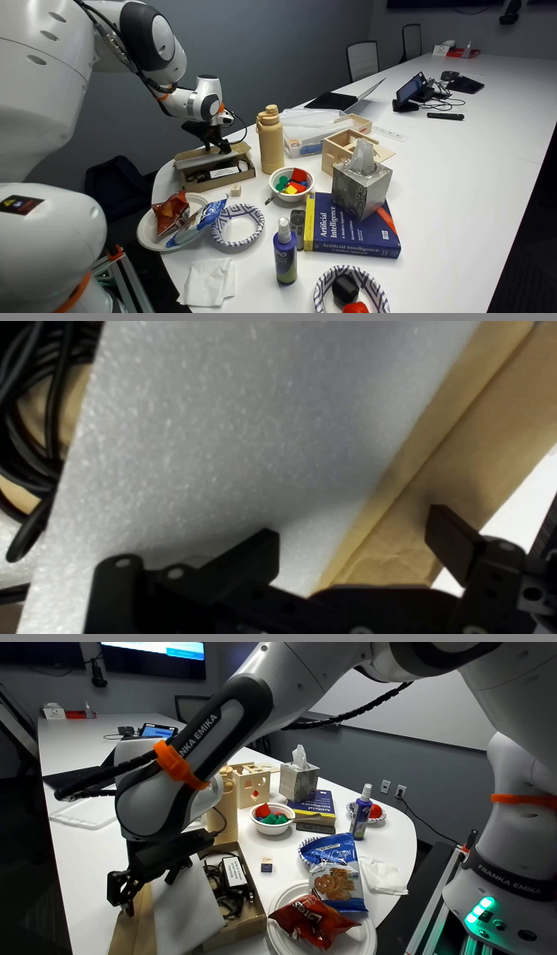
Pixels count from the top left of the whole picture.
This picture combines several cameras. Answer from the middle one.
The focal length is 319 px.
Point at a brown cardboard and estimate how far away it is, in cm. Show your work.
Pixel: (469, 450)
Edge pixels: (436, 447), (504, 501)
Apparent span = sqrt((504 - 436)^2 + (501 - 447)^2) = 87 px
True span: about 4.1 cm
Depth = focal length * true span / apparent span = 319 * 4.1 / 87 = 15.0 cm
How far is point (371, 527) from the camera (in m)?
0.179
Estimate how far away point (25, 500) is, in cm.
15.4
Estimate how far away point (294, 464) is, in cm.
13.0
